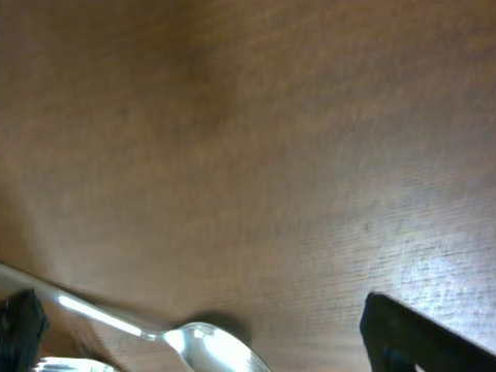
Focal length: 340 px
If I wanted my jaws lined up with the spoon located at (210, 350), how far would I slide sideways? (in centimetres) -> Right by 0.6 centimetres.
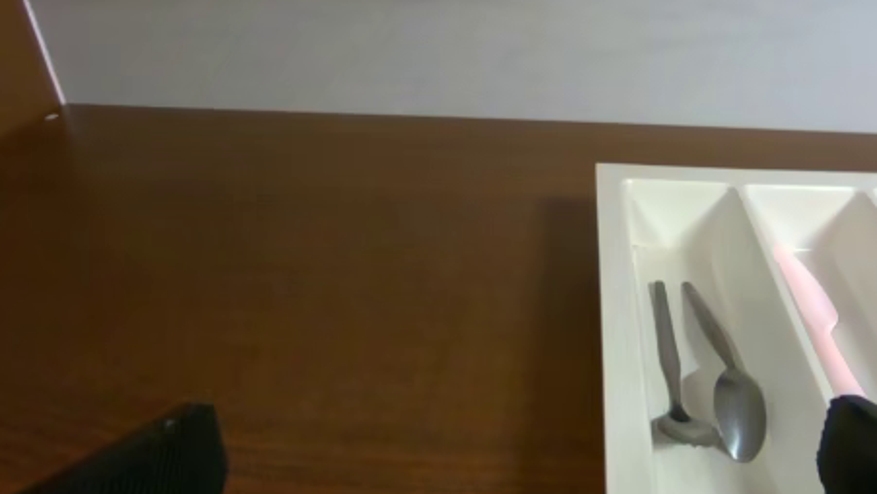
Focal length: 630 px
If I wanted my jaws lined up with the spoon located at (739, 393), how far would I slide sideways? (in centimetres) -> Right by 10.3 centimetres.
